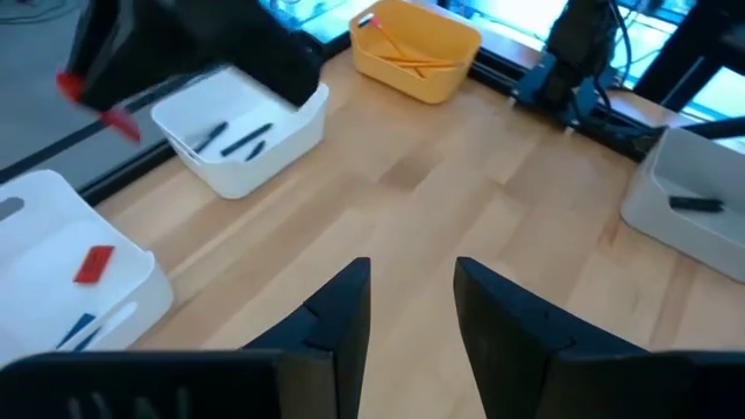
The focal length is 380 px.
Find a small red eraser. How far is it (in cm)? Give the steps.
Pixel: (99, 254)
Edge pixels: (85, 283), (103, 245)
Size in the image = sqrt((103 - 85)^2 + (283 - 245)^2) = 42 px
Actual size: about 4.5 cm
Distance = focal length * actual size / size in the image = 380 * 4.5 / 42 = 40.7 cm
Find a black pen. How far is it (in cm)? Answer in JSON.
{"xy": [228, 150], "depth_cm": 53.6}
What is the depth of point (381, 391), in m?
0.38
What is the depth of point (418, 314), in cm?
42.4
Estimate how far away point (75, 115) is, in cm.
169.3
